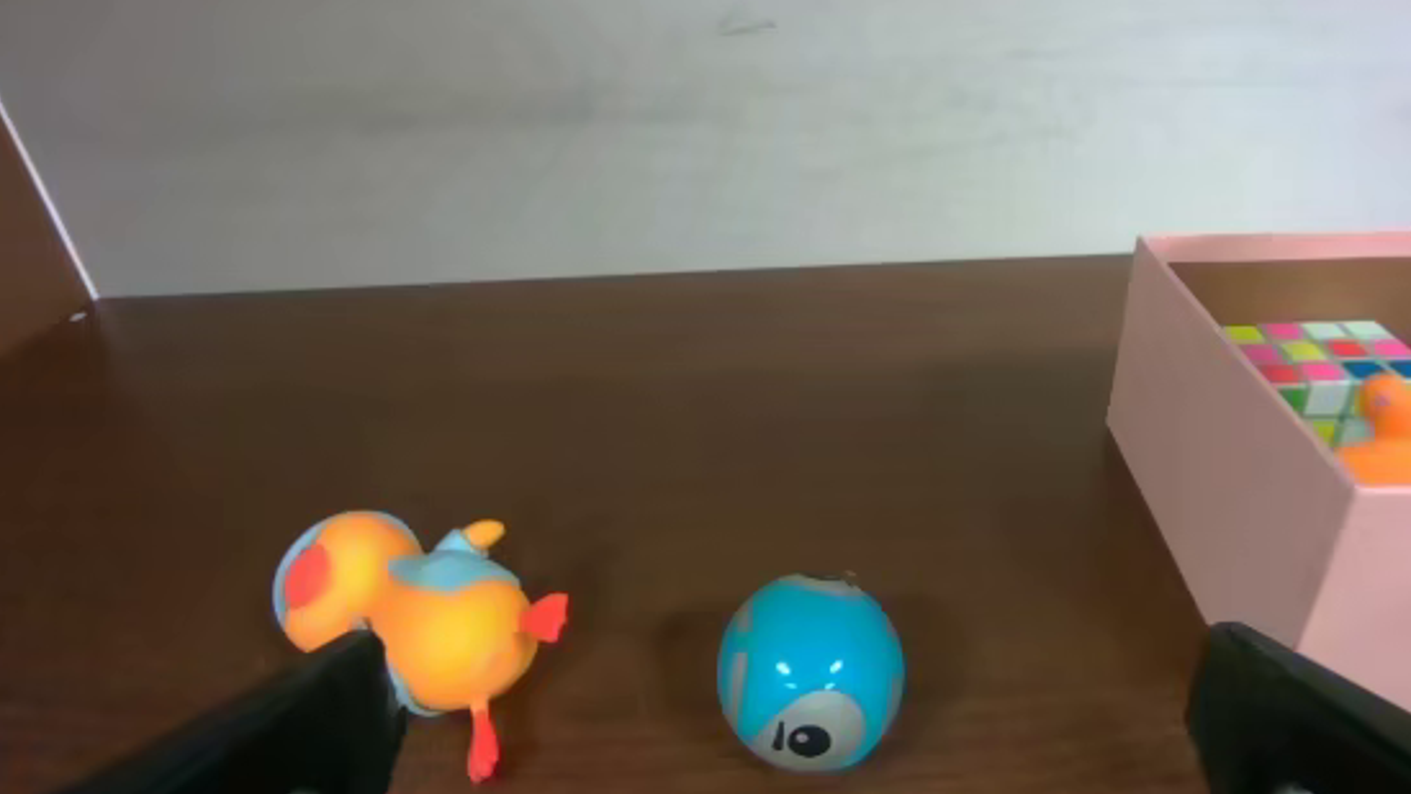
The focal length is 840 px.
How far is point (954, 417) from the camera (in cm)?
44.3
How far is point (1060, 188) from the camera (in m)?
0.594
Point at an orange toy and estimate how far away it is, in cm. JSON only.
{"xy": [443, 605], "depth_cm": 27.3}
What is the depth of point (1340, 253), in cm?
37.5
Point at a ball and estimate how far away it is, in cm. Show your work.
Pixel: (808, 646)
Opposite edges: (810, 576), (810, 769)
Apparent span = 769 - 576 = 193 px
Actual span ~ 5.6 cm
Distance = focal length * actual span / apparent span = 840 * 5.6 / 193 = 24.4 cm
